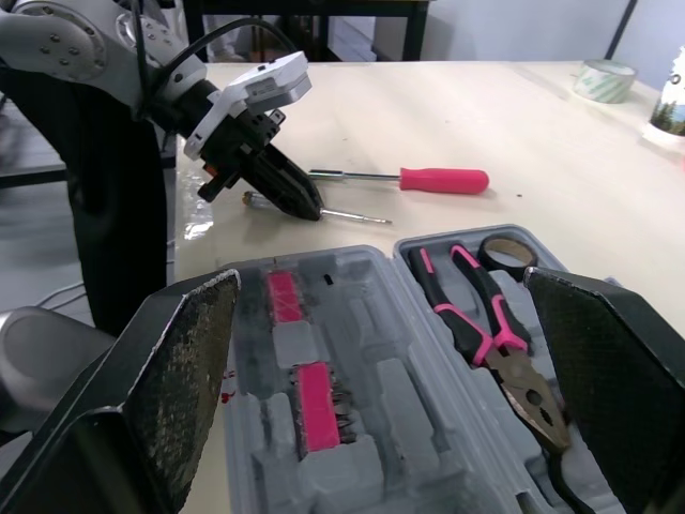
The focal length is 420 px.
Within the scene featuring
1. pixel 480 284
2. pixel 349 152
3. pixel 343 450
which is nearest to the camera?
pixel 343 450

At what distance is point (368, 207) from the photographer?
36.8 centimetres

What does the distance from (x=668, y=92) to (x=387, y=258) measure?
451 millimetres

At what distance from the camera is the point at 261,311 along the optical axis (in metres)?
0.265

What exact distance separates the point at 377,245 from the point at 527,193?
0.175 m

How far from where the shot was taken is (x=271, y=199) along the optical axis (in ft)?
1.127

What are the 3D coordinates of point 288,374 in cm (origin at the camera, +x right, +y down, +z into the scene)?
(-3.0, 6.2, 22.9)

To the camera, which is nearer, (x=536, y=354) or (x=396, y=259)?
(x=536, y=354)

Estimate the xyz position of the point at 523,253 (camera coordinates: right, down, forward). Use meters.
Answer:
(0.134, -0.005, 0.310)

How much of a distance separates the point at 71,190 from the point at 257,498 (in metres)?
0.770

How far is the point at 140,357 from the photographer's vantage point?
0.060 metres

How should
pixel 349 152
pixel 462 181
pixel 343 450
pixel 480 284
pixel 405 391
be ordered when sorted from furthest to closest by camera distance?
pixel 349 152 > pixel 462 181 > pixel 480 284 > pixel 405 391 > pixel 343 450

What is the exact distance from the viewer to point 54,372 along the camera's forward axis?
0.313 meters

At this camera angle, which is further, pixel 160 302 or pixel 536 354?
pixel 536 354

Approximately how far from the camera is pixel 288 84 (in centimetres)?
28.8

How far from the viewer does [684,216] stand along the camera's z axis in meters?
0.389

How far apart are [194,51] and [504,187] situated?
29.6 centimetres

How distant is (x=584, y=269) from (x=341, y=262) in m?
0.189

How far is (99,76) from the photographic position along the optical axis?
0.288 m

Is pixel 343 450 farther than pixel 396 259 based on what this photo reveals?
No

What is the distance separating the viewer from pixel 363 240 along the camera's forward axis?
0.333 metres

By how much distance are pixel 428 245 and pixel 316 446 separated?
0.543 ft

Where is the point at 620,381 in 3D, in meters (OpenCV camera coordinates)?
(0.045, 0.020, 0.067)
